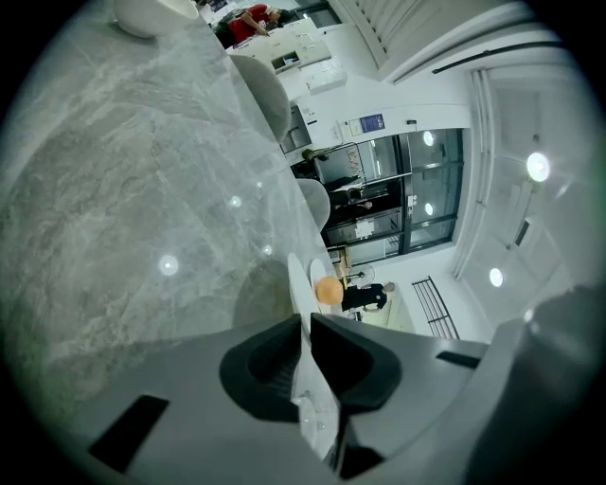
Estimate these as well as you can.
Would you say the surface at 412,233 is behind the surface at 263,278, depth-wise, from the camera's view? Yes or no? Yes.
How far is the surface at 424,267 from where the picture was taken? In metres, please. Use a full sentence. In camera coordinates, the surface at 424,267 has a depth of 3.73m.
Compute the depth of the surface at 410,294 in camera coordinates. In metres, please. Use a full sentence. In this image, the depth of the surface at 410,294 is roughly 3.78m.
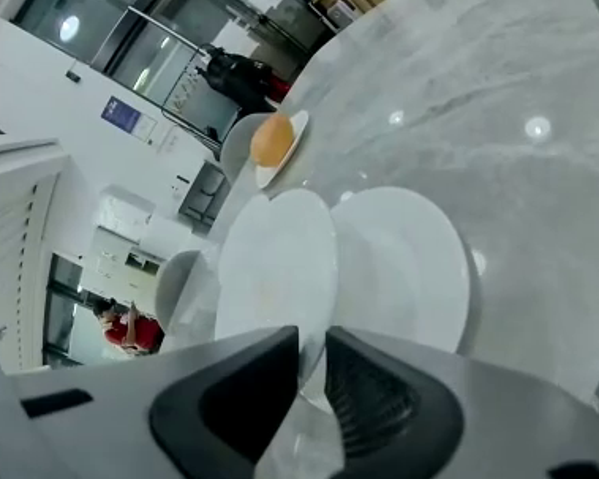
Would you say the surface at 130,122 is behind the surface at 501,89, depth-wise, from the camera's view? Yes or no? Yes.
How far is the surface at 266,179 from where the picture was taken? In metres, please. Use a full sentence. In camera coordinates, the surface at 266,179 has a depth of 0.39m.
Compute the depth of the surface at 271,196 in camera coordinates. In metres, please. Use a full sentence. In this image, the depth of the surface at 271,196 is roughly 0.37m.
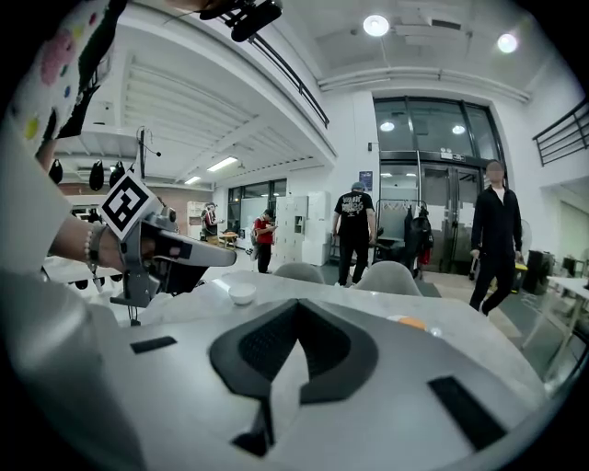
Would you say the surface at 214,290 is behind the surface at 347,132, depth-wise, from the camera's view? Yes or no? No.
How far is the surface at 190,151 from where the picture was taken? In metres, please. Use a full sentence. In camera coordinates, the surface at 190,151 has a depth of 2.44m.
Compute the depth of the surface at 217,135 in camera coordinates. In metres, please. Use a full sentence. In this image, the depth of the surface at 217,135 is roughly 2.10m.
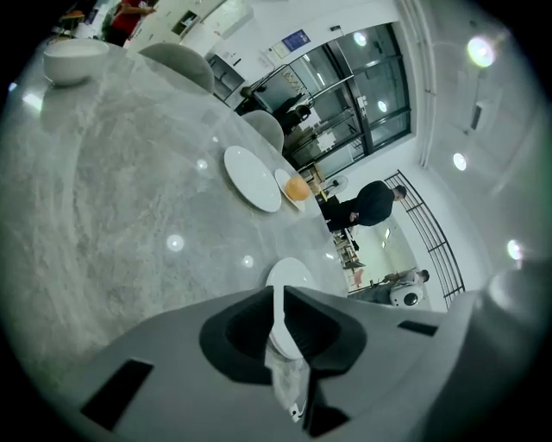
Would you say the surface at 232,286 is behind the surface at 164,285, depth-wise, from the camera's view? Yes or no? Yes.
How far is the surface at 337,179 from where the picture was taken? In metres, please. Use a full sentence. In camera coordinates, the surface at 337,179 has a depth of 3.91m.
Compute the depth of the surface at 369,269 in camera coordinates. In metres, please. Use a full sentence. In this image, the depth of the surface at 369,269 is roughly 4.04m.
